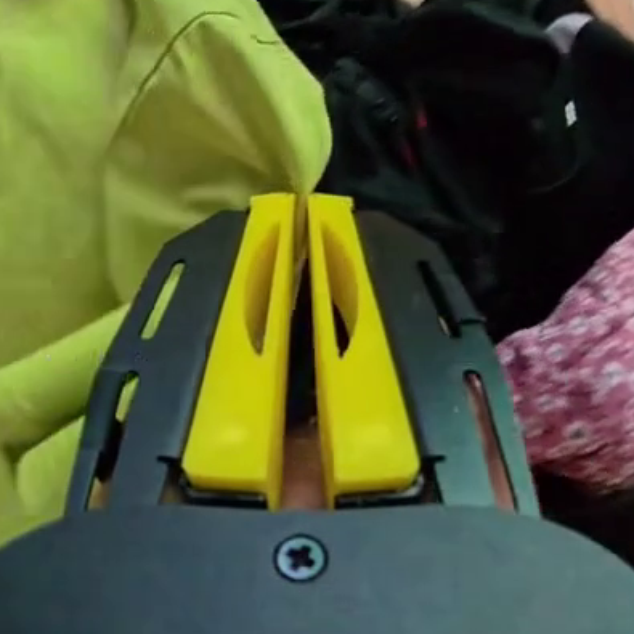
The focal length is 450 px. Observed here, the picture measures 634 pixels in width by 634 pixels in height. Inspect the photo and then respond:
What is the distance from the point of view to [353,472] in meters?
0.067

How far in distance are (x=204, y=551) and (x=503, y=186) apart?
0.407 meters

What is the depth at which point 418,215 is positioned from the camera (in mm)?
312

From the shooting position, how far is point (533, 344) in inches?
11.49

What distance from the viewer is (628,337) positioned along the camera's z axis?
25.0 centimetres

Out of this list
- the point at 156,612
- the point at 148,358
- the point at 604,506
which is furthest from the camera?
the point at 604,506

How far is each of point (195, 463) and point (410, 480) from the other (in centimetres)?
3.3

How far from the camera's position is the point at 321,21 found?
1.104 ft

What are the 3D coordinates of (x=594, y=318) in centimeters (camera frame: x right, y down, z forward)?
(18.3, 0.8, 26.7)

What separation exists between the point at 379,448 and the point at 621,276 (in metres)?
0.286

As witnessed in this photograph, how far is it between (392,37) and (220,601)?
39.1cm

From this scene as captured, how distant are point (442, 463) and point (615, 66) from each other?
50.3 cm

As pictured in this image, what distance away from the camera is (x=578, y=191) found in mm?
370

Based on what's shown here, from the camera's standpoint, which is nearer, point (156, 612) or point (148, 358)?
point (156, 612)

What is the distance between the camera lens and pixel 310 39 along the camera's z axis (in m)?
0.335

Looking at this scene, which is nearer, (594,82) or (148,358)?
(148,358)

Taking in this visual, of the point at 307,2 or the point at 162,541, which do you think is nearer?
the point at 162,541

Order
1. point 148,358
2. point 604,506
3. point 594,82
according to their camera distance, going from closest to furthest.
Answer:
point 148,358 < point 604,506 < point 594,82

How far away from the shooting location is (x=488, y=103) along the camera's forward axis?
0.339 metres

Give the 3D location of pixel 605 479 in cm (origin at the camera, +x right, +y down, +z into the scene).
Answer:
(19.0, 11.7, 26.2)

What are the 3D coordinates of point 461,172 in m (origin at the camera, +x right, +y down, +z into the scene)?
(0.126, -0.120, 0.360)

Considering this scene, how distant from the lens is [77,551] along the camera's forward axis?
0.167ft

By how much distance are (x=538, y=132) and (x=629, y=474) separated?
0.960ft
